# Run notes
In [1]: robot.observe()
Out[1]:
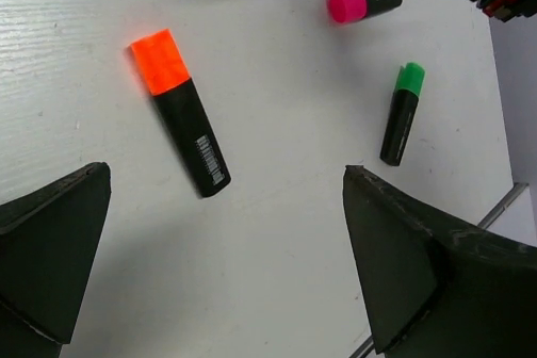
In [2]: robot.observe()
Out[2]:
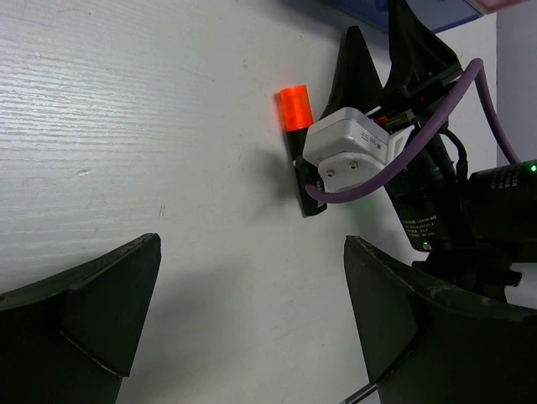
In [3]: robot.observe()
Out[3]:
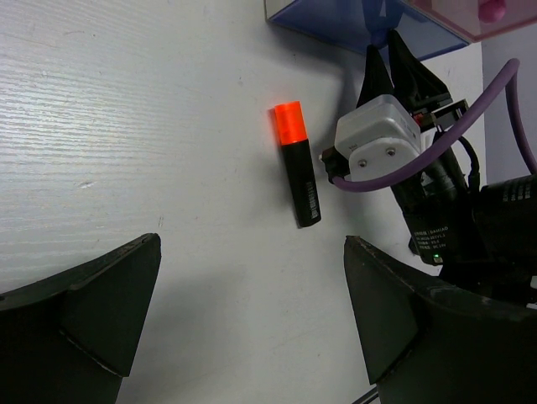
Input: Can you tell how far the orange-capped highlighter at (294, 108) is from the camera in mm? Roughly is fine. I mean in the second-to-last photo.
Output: 258
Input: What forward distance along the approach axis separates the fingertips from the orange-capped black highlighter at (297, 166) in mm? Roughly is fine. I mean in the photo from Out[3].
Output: 118
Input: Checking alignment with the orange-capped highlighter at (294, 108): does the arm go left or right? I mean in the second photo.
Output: right
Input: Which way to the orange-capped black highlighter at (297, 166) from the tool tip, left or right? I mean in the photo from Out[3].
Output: right
